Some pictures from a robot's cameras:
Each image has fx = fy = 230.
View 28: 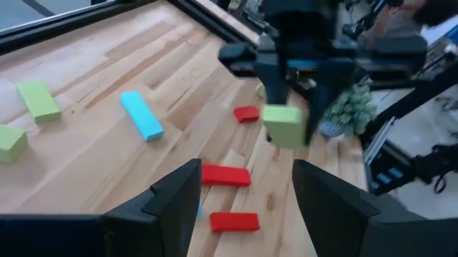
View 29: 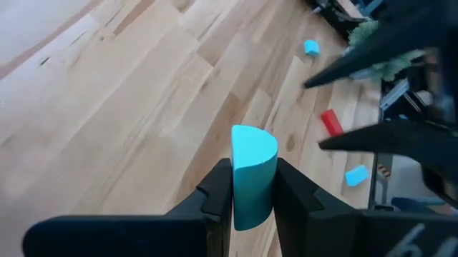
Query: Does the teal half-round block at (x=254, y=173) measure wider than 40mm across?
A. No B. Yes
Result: A
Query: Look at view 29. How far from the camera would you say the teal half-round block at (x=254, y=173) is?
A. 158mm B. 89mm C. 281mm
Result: B
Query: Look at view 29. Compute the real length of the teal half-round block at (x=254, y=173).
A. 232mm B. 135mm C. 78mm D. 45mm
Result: D
